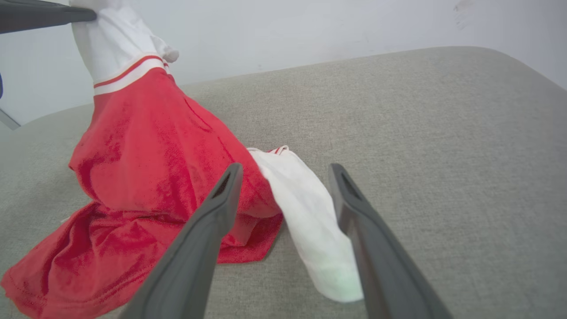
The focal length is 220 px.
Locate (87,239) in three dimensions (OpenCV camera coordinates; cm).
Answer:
(-18.3, 7.8, 19.5)

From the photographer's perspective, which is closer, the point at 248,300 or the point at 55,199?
the point at 248,300

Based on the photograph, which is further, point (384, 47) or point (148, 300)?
point (384, 47)

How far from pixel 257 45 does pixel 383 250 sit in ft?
1.855

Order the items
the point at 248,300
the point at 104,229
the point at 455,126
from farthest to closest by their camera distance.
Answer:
the point at 455,126 > the point at 104,229 > the point at 248,300

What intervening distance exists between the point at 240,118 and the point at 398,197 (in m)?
0.210

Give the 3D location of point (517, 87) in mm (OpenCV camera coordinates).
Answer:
(297, -87, 257)

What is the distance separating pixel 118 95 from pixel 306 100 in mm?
215

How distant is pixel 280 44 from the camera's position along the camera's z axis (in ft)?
1.735

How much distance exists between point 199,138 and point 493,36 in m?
0.703

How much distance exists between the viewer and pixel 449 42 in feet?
1.644

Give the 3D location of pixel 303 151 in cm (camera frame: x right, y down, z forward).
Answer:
(2.2, -0.6, 23.0)

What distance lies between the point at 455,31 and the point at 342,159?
52.6 cm

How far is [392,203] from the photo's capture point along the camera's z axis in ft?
0.586

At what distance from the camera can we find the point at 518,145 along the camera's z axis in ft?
0.644

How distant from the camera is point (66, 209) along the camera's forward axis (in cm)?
23.9

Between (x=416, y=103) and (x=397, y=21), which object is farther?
(x=397, y=21)

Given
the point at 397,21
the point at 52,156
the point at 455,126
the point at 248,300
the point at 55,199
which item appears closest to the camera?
the point at 248,300

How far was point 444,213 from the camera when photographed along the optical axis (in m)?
0.167

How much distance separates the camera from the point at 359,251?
2.78 inches

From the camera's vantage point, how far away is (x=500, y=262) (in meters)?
0.140

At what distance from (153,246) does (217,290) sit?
0.224ft

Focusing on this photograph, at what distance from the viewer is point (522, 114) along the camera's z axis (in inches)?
8.83
